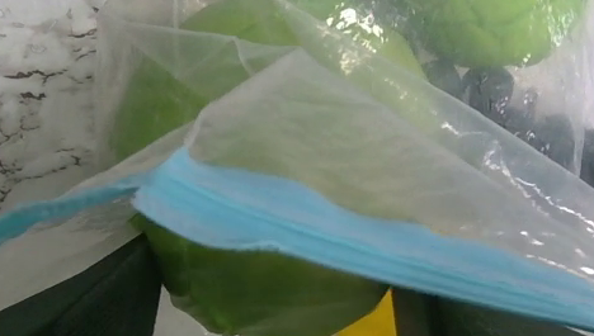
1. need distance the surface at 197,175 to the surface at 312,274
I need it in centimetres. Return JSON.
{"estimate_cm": 3.4}
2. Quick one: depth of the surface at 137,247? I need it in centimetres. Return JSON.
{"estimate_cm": 12.8}
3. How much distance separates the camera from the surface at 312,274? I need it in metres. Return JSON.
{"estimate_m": 0.118}
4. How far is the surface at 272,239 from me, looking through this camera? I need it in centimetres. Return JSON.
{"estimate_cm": 9.6}
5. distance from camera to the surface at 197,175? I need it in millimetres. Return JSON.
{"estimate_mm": 104}
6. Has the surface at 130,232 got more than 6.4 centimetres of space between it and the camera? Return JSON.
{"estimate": true}
